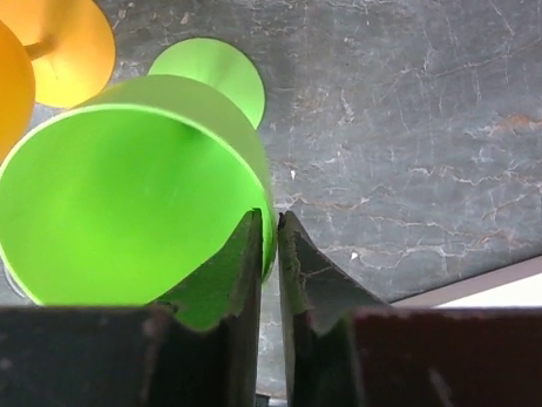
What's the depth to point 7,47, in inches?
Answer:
Roughly 6.4 in from the viewpoint.
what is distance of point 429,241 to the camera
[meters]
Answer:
0.331 m from the camera.
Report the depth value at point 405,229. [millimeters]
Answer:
Estimated at 327 mm.
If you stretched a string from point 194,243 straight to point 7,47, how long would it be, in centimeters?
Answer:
I get 10.0 cm.
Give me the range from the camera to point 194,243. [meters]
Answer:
The depth is 0.188 m.
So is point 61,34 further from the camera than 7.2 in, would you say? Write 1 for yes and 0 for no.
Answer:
1
